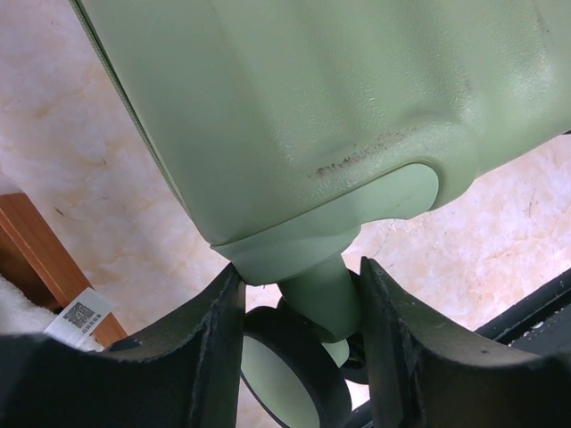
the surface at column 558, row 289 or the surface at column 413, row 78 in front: The surface at column 413, row 78.
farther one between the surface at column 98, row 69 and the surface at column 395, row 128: The surface at column 98, row 69.
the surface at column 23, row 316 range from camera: 272mm.
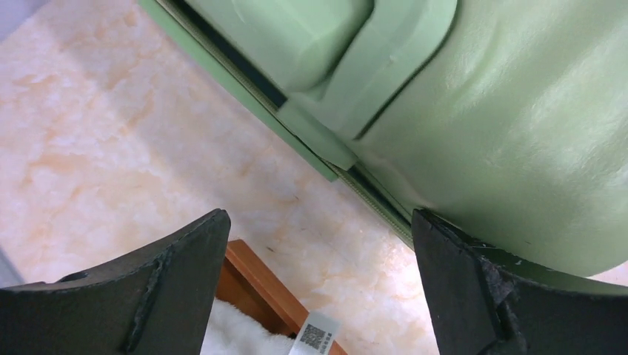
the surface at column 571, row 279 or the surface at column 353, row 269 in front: The surface at column 571, row 279.
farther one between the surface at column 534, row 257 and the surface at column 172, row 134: The surface at column 172, row 134.
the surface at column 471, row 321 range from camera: 91mm.
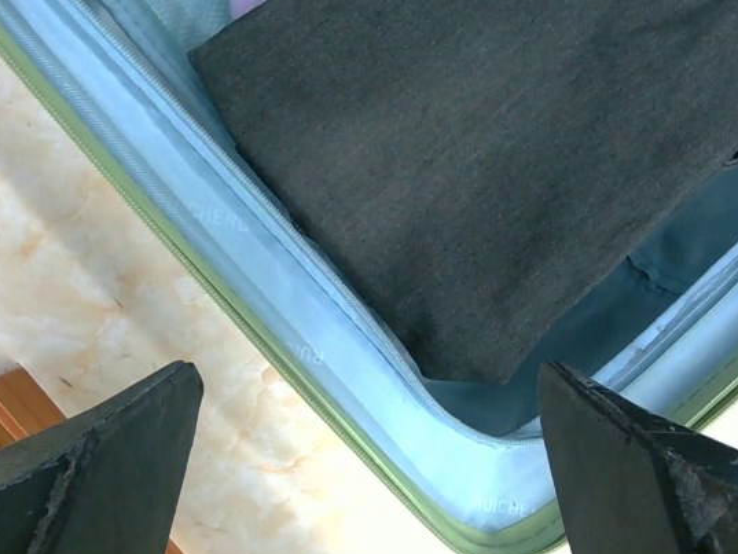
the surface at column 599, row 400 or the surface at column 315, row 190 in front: The surface at column 599, row 400.
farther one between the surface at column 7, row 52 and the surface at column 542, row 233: The surface at column 542, row 233.
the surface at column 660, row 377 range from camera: 294mm.
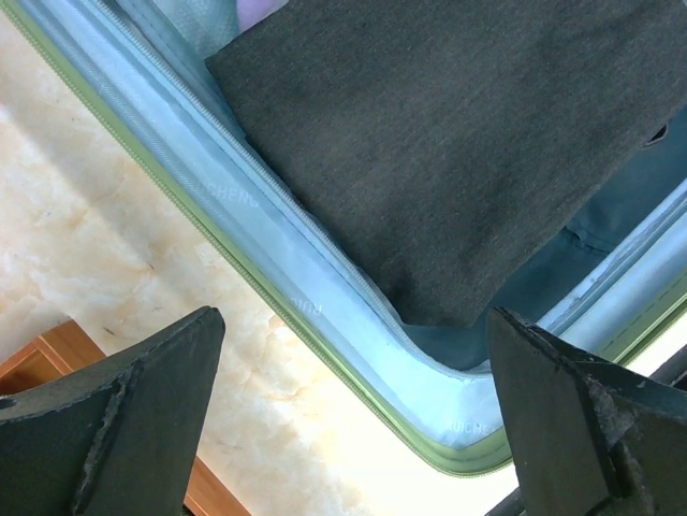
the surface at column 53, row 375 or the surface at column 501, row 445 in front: The surface at column 501, row 445.
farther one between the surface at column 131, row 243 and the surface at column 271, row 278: The surface at column 131, row 243.
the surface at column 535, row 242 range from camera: 270mm.
